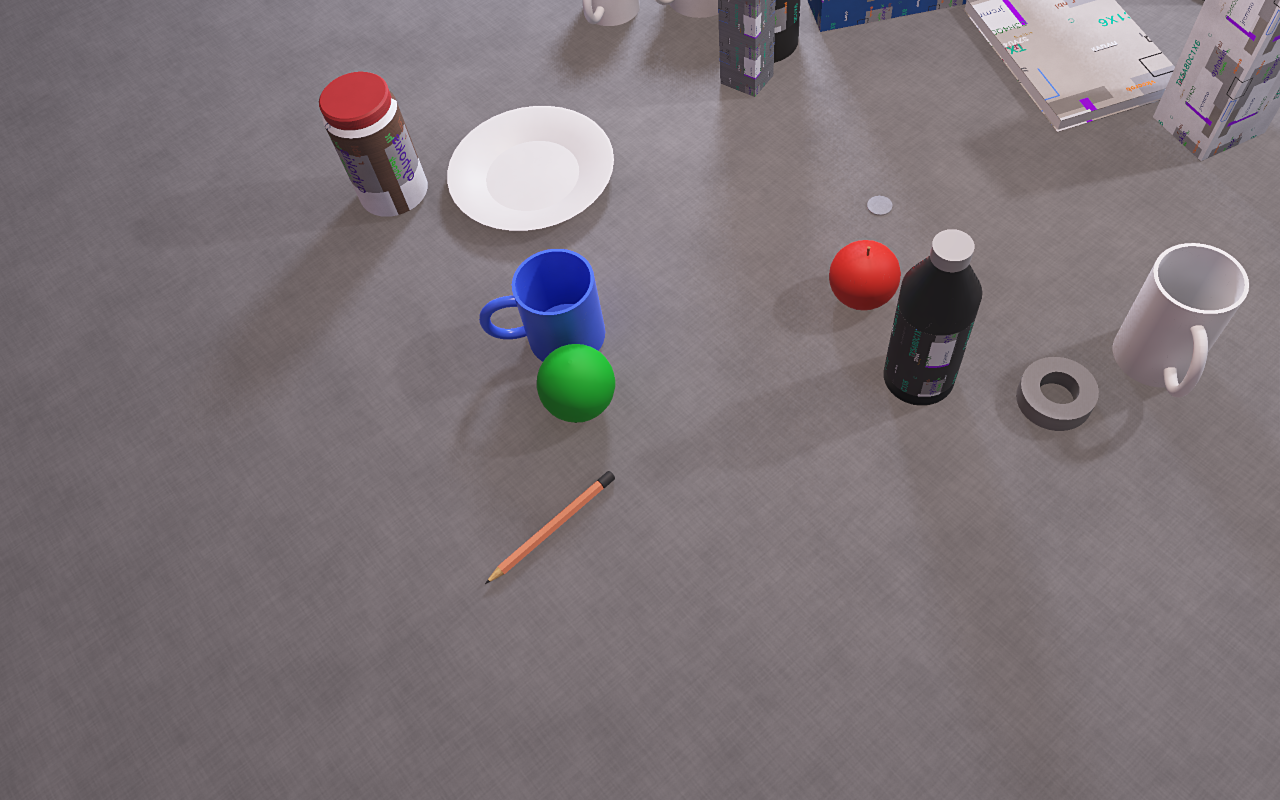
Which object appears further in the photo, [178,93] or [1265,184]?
[178,93]

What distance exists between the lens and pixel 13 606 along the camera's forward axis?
870mm

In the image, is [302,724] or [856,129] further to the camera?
[856,129]

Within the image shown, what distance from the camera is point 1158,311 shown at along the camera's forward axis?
81.4cm

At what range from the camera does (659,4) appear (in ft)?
3.92

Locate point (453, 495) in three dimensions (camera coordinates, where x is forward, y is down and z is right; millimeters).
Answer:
(886, 82, -161)

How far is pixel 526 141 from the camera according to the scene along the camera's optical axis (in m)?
1.09

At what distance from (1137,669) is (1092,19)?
27.53 inches

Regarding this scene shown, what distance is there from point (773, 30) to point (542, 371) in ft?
1.51

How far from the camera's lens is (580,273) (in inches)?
36.47

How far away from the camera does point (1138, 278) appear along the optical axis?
0.94 meters

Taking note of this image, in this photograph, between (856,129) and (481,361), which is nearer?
(481,361)

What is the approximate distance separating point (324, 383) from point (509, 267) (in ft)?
0.68

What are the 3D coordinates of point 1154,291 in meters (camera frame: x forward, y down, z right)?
(0.810, -0.086, 0.405)

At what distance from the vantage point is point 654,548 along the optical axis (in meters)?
0.84

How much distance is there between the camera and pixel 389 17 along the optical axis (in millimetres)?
1226

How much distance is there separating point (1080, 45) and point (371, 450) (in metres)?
0.83
